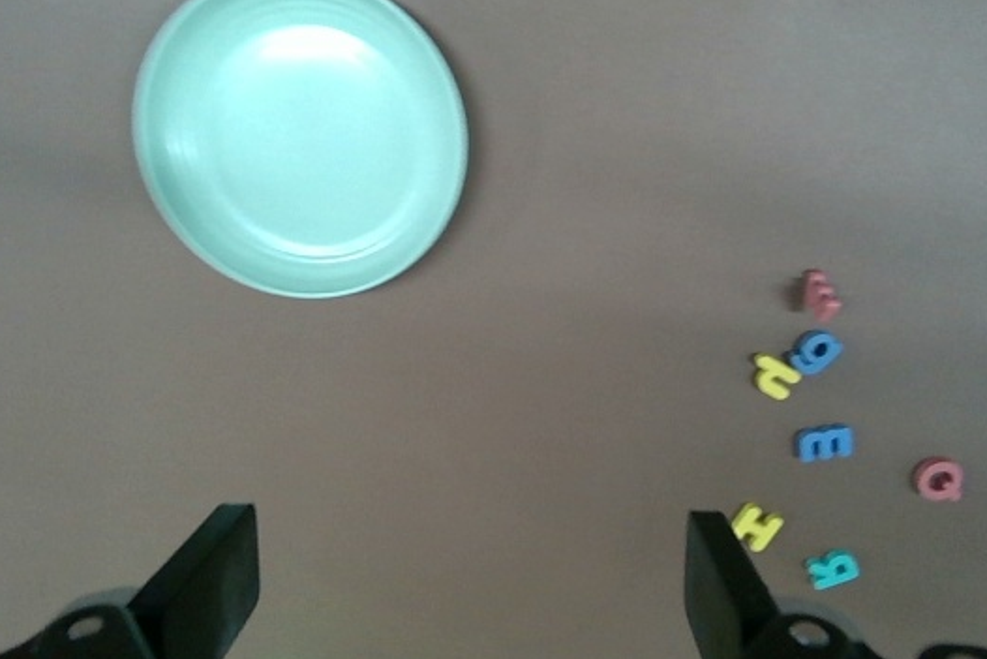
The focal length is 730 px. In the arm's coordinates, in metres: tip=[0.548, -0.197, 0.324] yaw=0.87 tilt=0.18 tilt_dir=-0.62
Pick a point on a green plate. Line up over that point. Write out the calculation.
Green plate: at (301, 132)
Going straight down, the gripper lands at: (495, 234)
Error right in the image ≈ -0.120 m
Error up in the image ≈ 0.071 m
Image right, in the arm's axes = (cos(yaw), sin(yaw)) = (cos(0.87), sin(0.87)) = (0.645, 0.764)
Image up, in the arm's axes = (-sin(yaw), cos(yaw)) = (-0.764, 0.645)
Move = error right · image right + error up · image up = -0.120 · (0.645, 0.764) + 0.071 · (-0.764, 0.645) = (-0.132, -0.046) m
Target = tip + move = (0.548, -0.197) + (-0.132, -0.046) = (0.416, -0.243) m
Length of the move = √((-0.132)² + (-0.046)²) = 0.140 m
Lined up already (within 0.02 m)? 0.140 ≥ 0.02, so no
